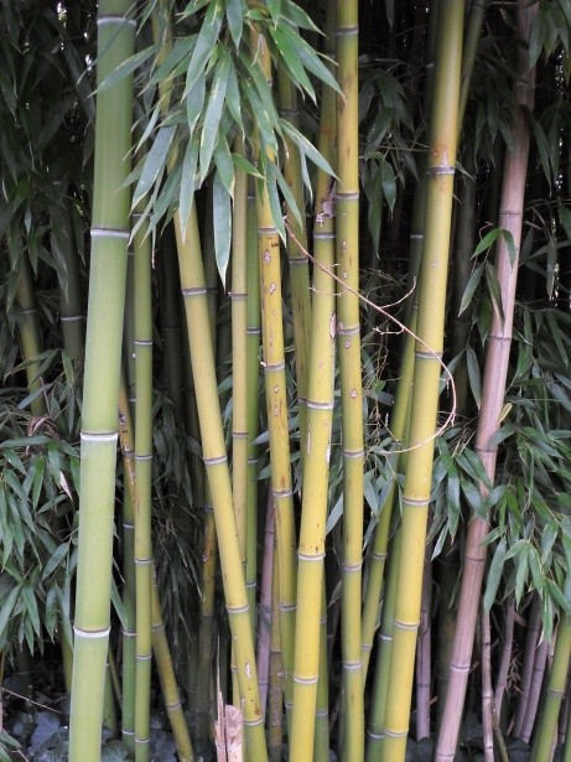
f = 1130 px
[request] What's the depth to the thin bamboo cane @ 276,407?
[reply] Its depth is about 7.0 feet.
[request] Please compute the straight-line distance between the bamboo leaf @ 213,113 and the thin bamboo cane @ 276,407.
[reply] Close to 2.2 feet.
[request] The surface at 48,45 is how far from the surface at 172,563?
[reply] They're about 4.0 feet apart.
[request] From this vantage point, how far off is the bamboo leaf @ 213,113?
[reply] Somewhere near 5.4 feet.
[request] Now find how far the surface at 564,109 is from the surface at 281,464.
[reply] approx 3.2 feet
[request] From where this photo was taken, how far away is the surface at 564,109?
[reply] I'd say 7.8 feet.
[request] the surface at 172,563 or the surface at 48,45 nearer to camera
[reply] The surface at 48,45 is the nearer one.
